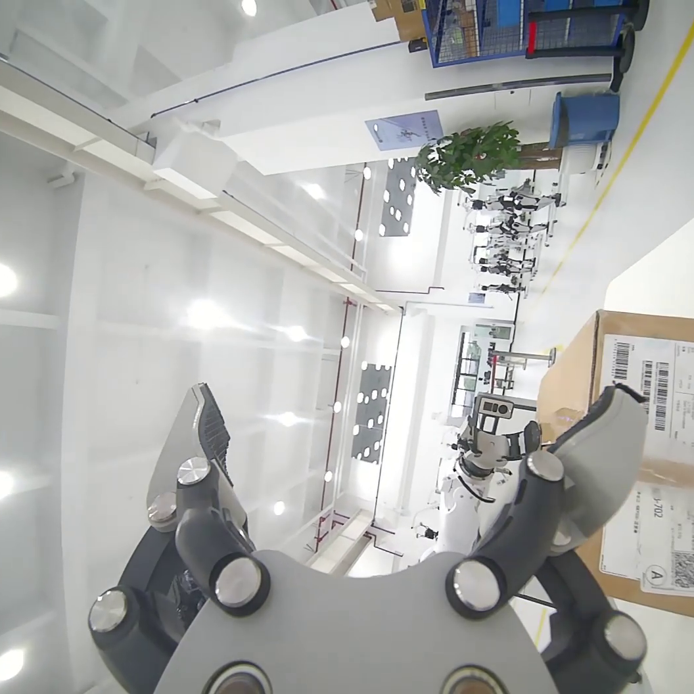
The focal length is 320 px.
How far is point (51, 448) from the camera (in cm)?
281.7
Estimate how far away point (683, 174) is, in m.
1.51
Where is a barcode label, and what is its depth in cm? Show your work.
Position in the image: (660, 415)
Opposite edges: (660, 430), (663, 362)
Span in pixels = √((663 - 660)² + (430 - 362)²) = 68 px
True span ≈ 5.6 cm
Distance = focal length × true span / span in pixels = 320 × 5.6 / 68 = 26.4 cm
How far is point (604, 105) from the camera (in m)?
2.39
